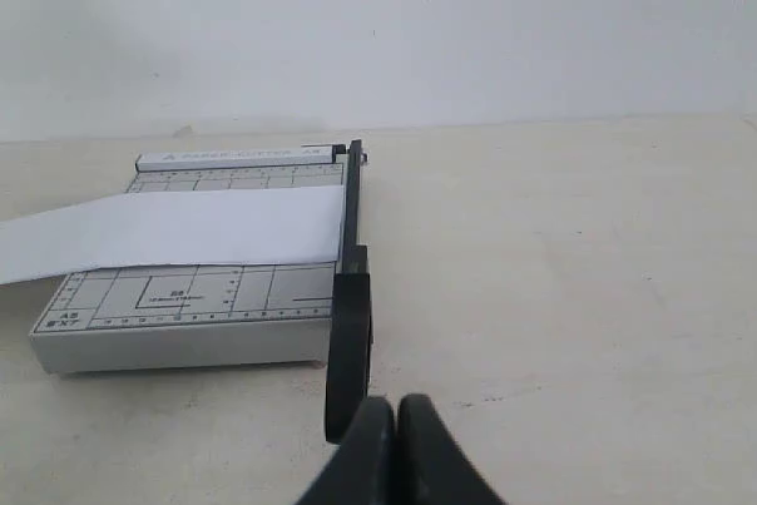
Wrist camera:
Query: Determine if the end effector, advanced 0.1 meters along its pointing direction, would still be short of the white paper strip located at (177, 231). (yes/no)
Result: yes
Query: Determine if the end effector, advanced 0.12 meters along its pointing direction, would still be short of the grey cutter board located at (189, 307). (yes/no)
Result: yes
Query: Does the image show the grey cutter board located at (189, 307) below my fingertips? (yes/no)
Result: no
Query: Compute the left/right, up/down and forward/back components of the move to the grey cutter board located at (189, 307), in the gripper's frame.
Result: 12.2 centimeters to the left, then 7.7 centimeters down, then 24.3 centimeters forward
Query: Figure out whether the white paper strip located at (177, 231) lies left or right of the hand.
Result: left
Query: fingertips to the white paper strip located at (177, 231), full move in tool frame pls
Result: 15.3 centimeters to the left, then 5.4 centimeters down, then 32.5 centimeters forward
